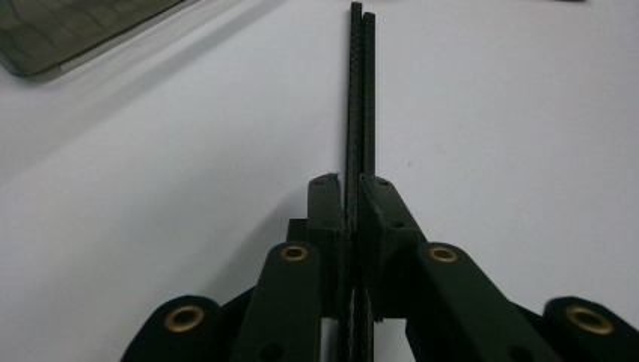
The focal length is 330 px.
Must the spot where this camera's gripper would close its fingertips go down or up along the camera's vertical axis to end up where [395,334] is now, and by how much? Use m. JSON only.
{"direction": "down", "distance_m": 0.034}

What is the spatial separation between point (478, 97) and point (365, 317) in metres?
0.125

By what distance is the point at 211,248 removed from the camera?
0.114 metres

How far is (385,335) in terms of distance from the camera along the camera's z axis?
0.089 metres

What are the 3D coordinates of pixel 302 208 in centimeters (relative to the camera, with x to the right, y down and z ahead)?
(-0.7, 1.0, 12.4)

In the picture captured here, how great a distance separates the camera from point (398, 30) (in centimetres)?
17.6

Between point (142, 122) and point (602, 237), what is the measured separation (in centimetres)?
19.4

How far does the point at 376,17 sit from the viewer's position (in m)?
0.179

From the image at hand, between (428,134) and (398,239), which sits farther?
(428,134)

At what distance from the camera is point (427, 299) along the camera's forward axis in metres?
0.063

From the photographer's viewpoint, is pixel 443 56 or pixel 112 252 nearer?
pixel 112 252

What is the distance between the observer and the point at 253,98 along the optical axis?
0.145 metres

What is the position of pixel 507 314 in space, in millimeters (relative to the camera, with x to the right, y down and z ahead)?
(31, 22, 53)

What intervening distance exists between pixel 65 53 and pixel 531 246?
0.202m

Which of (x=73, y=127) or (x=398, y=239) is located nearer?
(x=398, y=239)

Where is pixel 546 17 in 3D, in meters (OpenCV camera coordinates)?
(0.138, -0.099, 0.197)

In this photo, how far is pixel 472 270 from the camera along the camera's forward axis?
6.5 centimetres

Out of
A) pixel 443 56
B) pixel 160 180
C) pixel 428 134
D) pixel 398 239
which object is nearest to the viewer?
pixel 398 239

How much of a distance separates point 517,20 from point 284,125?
159 mm

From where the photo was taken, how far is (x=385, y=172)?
0.131 meters

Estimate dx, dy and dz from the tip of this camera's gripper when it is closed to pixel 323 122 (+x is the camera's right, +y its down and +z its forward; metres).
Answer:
(-0.008, -0.033, 0.030)

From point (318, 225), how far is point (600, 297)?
0.117 metres

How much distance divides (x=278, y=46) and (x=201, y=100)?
4.8 centimetres

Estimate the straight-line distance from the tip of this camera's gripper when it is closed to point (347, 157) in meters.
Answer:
0.024

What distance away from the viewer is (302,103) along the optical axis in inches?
5.77

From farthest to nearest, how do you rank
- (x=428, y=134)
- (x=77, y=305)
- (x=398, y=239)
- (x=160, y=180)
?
1. (x=428, y=134)
2. (x=160, y=180)
3. (x=77, y=305)
4. (x=398, y=239)

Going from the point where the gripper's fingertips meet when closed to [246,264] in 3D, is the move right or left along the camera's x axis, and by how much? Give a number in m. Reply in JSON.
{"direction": "left", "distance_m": 0.035}
